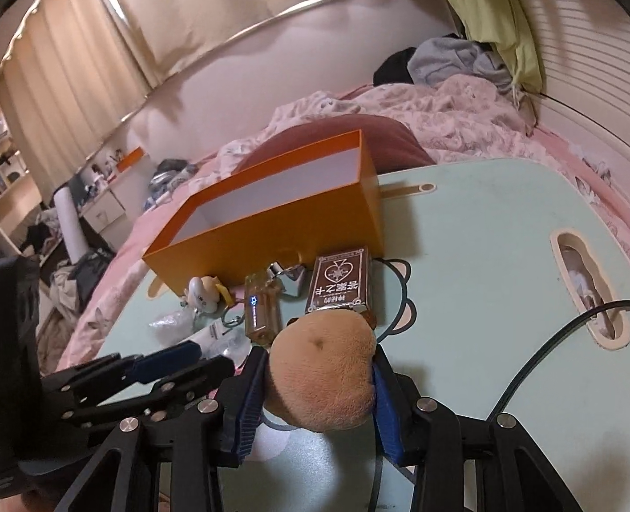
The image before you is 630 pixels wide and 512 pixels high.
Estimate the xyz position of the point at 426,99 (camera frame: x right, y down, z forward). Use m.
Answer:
(0.326, -0.473, 0.671)

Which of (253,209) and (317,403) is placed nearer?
(317,403)

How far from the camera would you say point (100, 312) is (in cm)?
41.2

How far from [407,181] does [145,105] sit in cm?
162.5

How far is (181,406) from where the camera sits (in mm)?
105

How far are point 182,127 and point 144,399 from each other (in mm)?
1596

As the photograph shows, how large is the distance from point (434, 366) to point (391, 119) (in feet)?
1.215

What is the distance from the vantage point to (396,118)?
0.579m

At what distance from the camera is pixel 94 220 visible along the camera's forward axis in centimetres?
125.7

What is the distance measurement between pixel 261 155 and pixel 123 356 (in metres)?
0.327

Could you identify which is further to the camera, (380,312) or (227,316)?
(227,316)

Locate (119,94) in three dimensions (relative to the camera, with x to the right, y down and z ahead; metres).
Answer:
(-1.070, -0.928, 1.033)

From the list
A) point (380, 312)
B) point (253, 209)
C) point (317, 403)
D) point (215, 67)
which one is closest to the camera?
point (317, 403)

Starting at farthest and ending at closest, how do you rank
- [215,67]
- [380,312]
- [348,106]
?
1. [215,67]
2. [348,106]
3. [380,312]

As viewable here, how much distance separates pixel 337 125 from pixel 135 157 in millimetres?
1492

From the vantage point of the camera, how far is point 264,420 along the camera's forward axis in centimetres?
14.0

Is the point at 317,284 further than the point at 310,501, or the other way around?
the point at 317,284

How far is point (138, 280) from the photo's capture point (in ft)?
1.552

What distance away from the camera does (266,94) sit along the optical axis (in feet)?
3.880

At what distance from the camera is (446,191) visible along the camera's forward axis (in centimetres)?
24.0

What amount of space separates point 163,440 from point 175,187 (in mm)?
1550

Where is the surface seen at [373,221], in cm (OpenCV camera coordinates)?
(4.1, -2.4, 18.7)

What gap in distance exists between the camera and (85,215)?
123.3 centimetres
